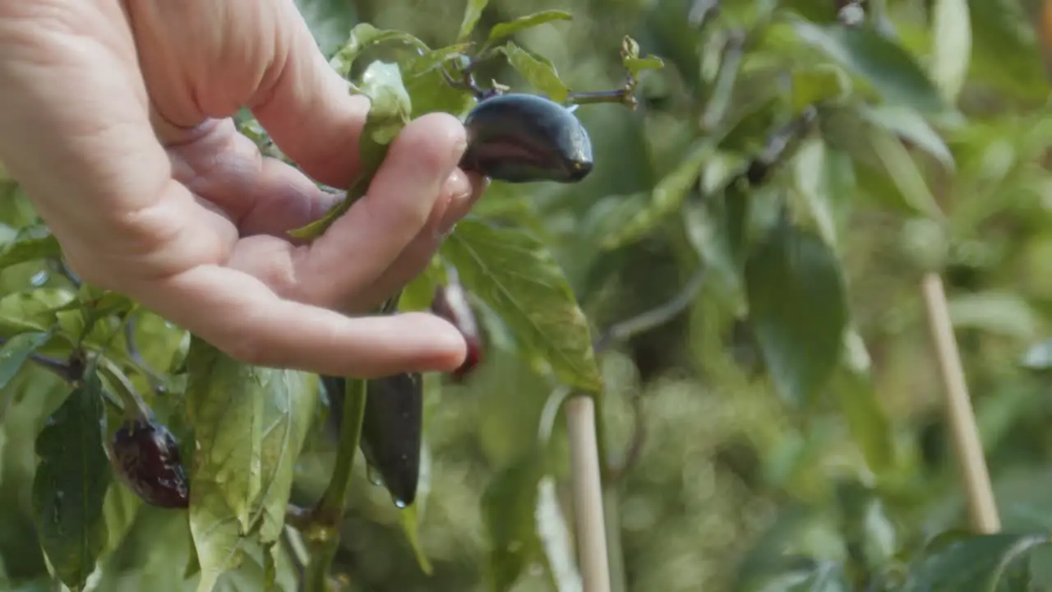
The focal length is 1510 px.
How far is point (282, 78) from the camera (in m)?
0.298
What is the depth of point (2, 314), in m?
0.374
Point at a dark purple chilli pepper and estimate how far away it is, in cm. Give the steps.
Location: (388, 429)
Opposite edges: (372, 381), (412, 504)
Size in pixels = sqrt((412 - 372)^2 + (504 - 381)^2) = 129 px
Physical size: about 3.3 cm
Distance = focal length * physical size / size in pixels = 1510 * 3.3 / 129 = 38.6 cm
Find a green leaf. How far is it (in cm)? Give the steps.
Location: (241, 452)
Opposite edges: (209, 589), (251, 367)
Size in pixels = sqrt((251 - 209)^2 + (589 - 367)^2) = 226 px
Physical size: about 4.9 cm
Distance = focal length * physical size / size in pixels = 1510 * 4.9 / 226 = 32.7 cm
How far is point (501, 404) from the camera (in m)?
0.565
